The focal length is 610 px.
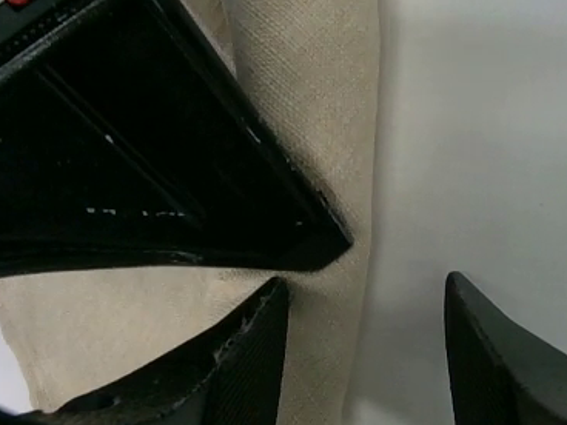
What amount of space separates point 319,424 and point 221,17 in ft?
0.404

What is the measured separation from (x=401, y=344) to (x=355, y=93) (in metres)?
0.066

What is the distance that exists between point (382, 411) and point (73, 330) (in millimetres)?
139

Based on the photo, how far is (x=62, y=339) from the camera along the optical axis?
0.254m

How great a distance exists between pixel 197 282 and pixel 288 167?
3.25 inches

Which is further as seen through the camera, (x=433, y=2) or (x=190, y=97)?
(x=433, y=2)

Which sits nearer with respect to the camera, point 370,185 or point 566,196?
point 566,196

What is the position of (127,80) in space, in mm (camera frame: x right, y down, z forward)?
(-27, -23, 109)

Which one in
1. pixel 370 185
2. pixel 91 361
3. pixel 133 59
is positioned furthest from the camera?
pixel 91 361

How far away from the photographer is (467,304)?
0.119m

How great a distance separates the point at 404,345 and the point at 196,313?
0.076 meters

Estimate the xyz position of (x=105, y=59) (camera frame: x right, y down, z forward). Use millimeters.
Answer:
(-29, -26, 106)

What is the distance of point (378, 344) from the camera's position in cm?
16.2

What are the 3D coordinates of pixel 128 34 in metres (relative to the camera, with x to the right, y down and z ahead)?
(-0.025, -0.030, 0.104)

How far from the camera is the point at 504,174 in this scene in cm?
13.8

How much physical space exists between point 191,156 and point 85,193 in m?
0.021

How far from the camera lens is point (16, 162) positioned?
0.368 ft

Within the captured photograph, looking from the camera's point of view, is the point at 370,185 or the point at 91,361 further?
the point at 91,361

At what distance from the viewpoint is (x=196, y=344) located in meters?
0.105

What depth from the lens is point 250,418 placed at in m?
0.104

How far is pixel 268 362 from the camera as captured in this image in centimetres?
12.0

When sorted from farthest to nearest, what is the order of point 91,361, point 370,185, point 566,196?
point 91,361, point 370,185, point 566,196

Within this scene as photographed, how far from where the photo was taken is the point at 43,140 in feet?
0.365
